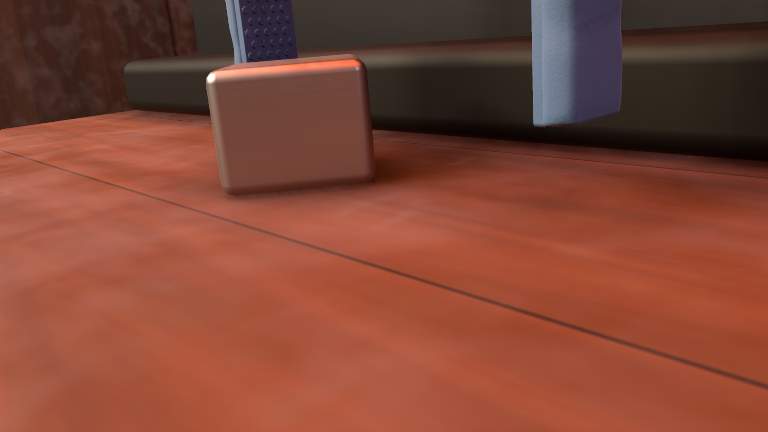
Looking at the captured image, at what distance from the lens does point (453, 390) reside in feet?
0.291

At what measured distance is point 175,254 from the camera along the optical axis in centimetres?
15.7

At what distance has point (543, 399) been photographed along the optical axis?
0.085 meters

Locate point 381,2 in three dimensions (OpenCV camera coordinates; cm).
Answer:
(-0.1, -11.2, 34.3)

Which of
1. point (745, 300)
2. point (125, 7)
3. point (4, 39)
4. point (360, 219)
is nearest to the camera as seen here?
point (745, 300)

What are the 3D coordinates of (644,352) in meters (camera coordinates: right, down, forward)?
(0.038, 0.020, 0.094)

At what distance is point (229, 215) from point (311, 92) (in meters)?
0.046

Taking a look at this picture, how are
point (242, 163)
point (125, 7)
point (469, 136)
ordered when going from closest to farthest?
1. point (242, 163)
2. point (469, 136)
3. point (125, 7)

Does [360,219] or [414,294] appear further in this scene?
[360,219]

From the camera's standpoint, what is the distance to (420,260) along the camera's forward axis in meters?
0.139

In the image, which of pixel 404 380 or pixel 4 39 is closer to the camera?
pixel 404 380

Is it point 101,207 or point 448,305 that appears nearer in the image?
point 448,305

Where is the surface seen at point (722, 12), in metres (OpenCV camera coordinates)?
(0.116, -0.070, 0.223)

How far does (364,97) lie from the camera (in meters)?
0.203

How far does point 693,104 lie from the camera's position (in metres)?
0.199

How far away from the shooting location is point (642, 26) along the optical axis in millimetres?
245

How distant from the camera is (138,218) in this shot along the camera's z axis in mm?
193

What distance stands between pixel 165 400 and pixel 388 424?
0.033 m

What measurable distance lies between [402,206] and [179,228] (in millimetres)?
62

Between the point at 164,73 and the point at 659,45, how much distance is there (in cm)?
35.7

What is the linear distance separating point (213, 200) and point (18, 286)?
0.236 ft

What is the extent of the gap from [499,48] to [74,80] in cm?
168.7

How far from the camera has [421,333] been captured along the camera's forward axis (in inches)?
4.17
